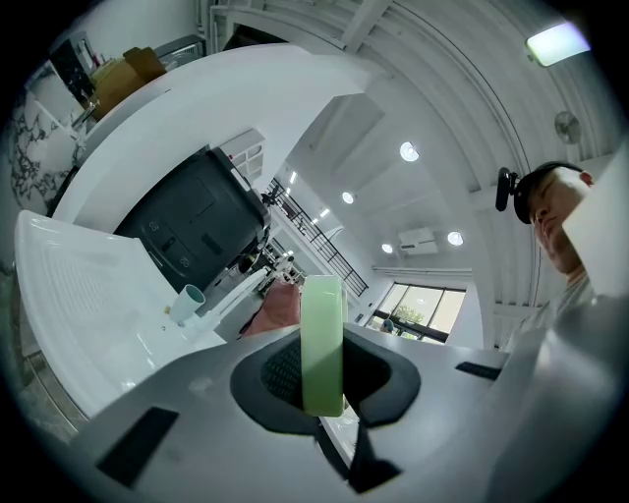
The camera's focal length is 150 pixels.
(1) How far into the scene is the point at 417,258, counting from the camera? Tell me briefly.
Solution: Somewhere near 5.63 m.
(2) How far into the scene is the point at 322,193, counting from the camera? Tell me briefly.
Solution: Somewhere near 6.46 m.
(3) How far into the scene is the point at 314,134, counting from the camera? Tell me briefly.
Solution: Somewhere near 5.32 m.
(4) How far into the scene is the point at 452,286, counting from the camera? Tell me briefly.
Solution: Somewhere near 4.24 m.
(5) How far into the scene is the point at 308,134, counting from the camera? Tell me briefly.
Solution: Somewhere near 5.40 m.
